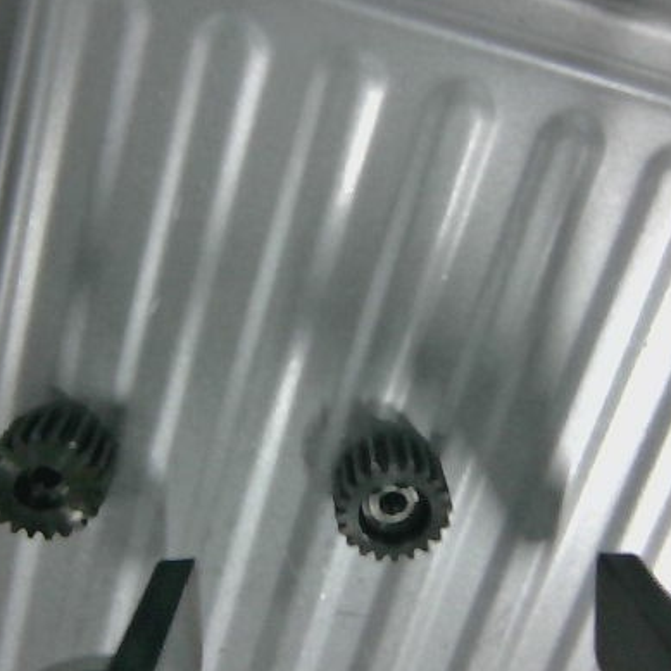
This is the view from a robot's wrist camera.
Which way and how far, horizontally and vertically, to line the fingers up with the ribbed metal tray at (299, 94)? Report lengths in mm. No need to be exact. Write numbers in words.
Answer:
Eighteen millimetres left; ninety-five millimetres up
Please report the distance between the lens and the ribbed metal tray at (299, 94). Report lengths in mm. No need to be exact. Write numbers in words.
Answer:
One hundred thirty-seven millimetres
